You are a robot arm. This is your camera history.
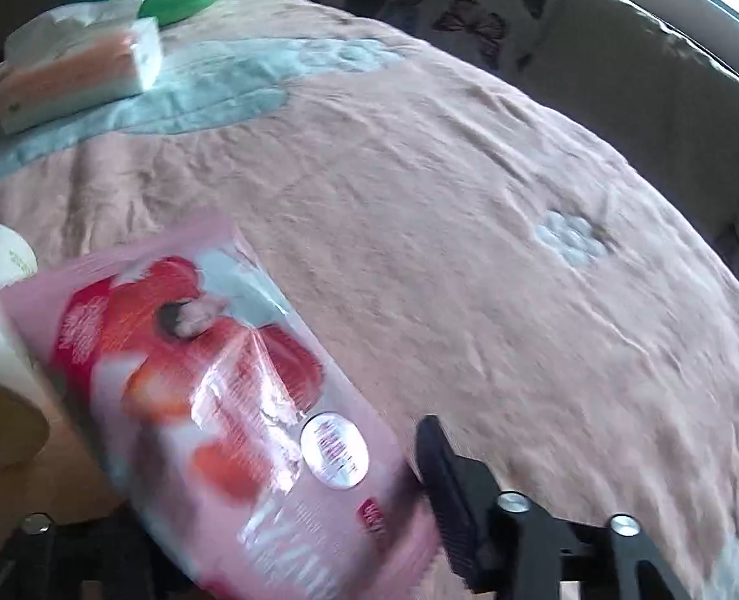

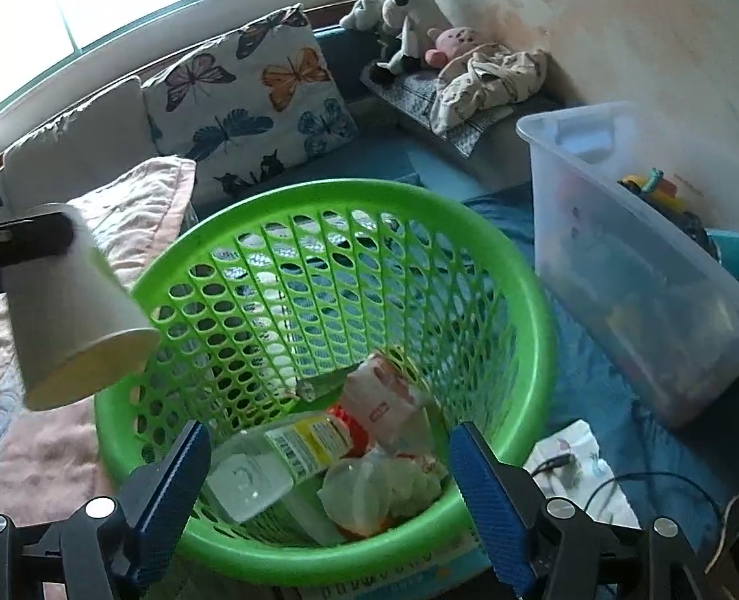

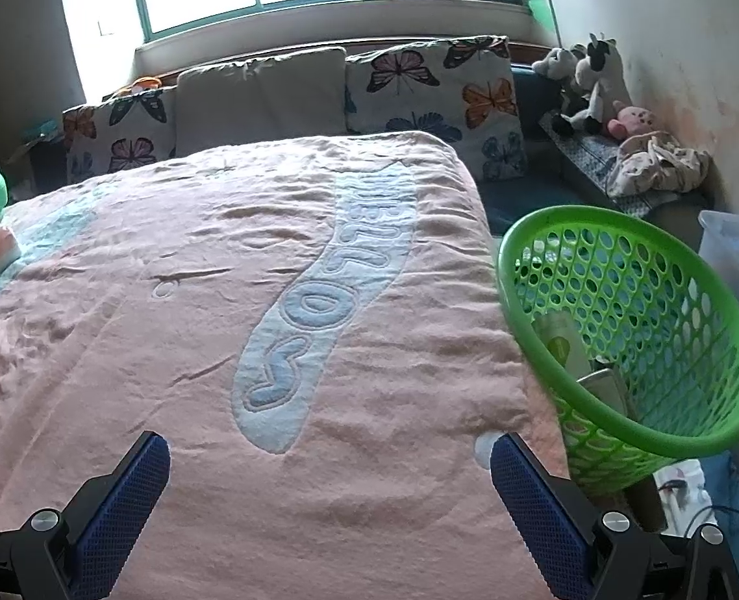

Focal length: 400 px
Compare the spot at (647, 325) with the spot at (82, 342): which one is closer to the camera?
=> the spot at (82, 342)
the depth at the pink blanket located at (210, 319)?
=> Approximately 0.286 meters.
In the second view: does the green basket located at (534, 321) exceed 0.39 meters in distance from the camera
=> Nope.
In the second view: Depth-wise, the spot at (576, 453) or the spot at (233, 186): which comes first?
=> The spot at (576, 453) is nearer.
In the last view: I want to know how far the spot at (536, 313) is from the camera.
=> About 0.423 meters.
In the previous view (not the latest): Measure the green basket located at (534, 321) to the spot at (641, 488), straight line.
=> I'd say 0.345 meters.
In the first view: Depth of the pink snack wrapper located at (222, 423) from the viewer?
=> It's 0.068 meters away.
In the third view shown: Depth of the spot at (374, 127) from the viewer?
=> 1.155 meters from the camera.
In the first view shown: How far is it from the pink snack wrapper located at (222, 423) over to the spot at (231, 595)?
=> Looks like 0.034 meters.
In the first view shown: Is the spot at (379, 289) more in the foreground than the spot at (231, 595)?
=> Nope.
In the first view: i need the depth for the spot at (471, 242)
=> The camera is 0.181 meters from the spot at (471, 242).
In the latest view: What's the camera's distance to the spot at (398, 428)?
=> Depth: 0.208 meters.
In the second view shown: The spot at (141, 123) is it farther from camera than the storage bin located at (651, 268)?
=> Yep.
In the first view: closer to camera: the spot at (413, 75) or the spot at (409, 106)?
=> The spot at (409, 106) is closer.
